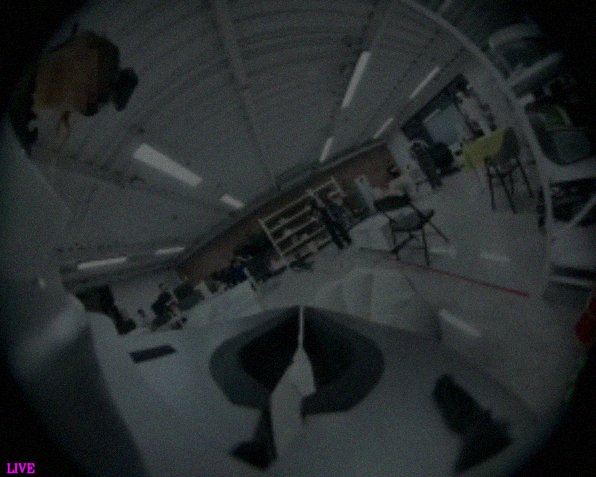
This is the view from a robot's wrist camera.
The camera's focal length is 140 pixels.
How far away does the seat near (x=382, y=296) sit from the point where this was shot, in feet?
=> The camera is separated from the seat near (x=382, y=296) by 2.0 feet.
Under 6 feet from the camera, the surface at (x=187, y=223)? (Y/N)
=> N
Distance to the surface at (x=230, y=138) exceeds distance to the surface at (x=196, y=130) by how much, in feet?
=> The camera's distance to the surface at (x=230, y=138) is greater than its distance to the surface at (x=196, y=130) by 1.9 feet.
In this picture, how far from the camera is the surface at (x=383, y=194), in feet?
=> From the lens, the surface at (x=383, y=194) is about 15.7 feet away.
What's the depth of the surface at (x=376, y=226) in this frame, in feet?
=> In this image, the depth of the surface at (x=376, y=226) is roughly 6.0 feet.
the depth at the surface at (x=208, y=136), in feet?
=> In camera coordinates, the surface at (x=208, y=136) has a depth of 5.7 feet.
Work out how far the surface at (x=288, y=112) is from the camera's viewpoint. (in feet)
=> The depth of the surface at (x=288, y=112) is 7.1 feet.
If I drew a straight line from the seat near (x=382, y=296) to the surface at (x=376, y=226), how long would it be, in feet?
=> Between the seat near (x=382, y=296) and the surface at (x=376, y=226), the distance is 4.8 feet.
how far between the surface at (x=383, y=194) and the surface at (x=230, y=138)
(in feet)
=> Straight-line distance, the surface at (x=383, y=194) to the surface at (x=230, y=138): 17.0 feet.
